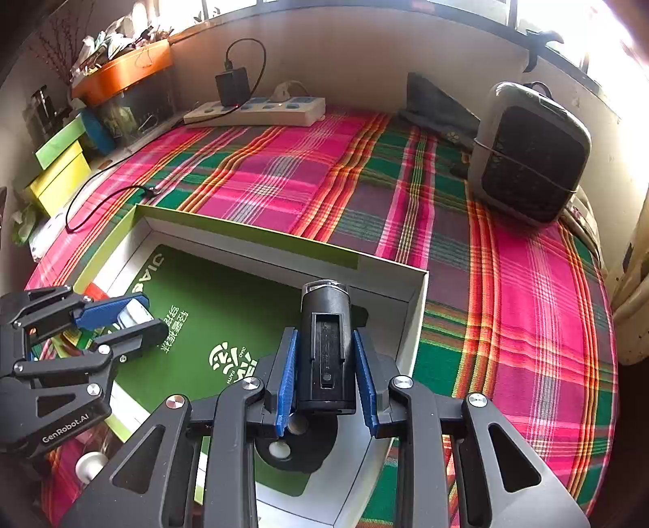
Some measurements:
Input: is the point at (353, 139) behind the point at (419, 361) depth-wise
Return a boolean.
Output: true
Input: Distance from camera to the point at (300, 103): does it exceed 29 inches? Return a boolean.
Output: false
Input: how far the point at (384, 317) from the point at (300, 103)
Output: 13.0 inches
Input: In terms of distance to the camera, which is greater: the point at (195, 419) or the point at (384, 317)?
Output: the point at (384, 317)
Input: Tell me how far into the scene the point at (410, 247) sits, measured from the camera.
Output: 7.1 inches
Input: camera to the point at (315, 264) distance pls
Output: 5.8 inches
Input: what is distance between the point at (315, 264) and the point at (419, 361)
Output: 3.3 inches
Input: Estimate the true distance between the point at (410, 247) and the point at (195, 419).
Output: 6.8 inches
